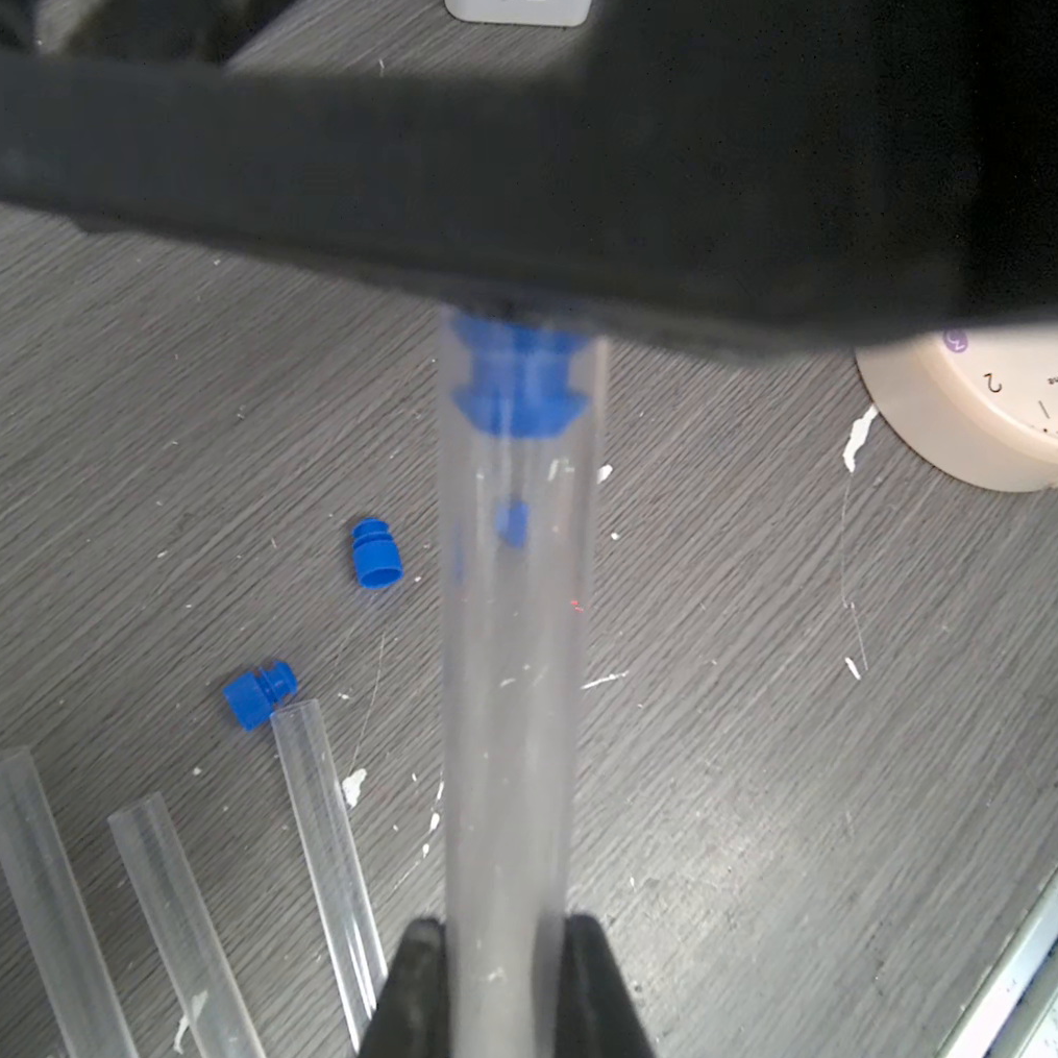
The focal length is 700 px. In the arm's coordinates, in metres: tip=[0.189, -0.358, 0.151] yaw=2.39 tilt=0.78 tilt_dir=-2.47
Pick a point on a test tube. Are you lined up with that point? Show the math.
Test tube: pixel (154, 859)
Spot straight below the gripper: (482, 963)
Gap right in the picture ≈ -0.081 m
Gap up in the picture ≈ 0.005 m
Picture right, in the arm's axes = (cos(yaw), sin(yaw)) = (cos(2.39), sin(2.39)) = (-0.731, 0.683)
Picture up, in the arm's axes = (-sin(yaw), cos(yaw)) = (-0.683, -0.731)
Move = gap right × picture right + gap up × picture up = -0.081 × (-0.731, 0.683) + 0.005 × (-0.683, -0.731) = (0.056, -0.059) m
Goal = tip + move = (0.189, -0.358) + (0.056, -0.059) = (0.245, -0.417) m
Length of the move = √(0.056² + (-0.059)²) = 0.081 m
Lined up (within 0.02 m)? 0.081 ≥ 0.02, so no
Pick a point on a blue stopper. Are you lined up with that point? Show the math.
Blue stopper: pixel (377, 559)
Spot straight below the gripper: (482, 963)
Gap right in the picture ≈ -0.019 m
Gap up in the picture ≈ 0.095 m
Picture right, in the arm's axes = (cos(yaw), sin(yaw)) = (cos(2.39), sin(2.39)) = (-0.731, 0.683)
Picture up, in the arm's axes = (-sin(yaw), cos(yaw)) = (-0.683, -0.731)
Move = gap right × picture right + gap up × picture up = -0.019 × (-0.731, 0.683) + 0.095 × (-0.683, -0.731) = (-0.051, -0.082) m
Goal = tip + move = (0.189, -0.358) + (-0.051, -0.082) = (0.138, -0.440) m
Length of the move = √((-0.051)² + (-0.082)²) = 0.097 m
Lined up (within 0.02 m)? 0.097 ≥ 0.02, so no
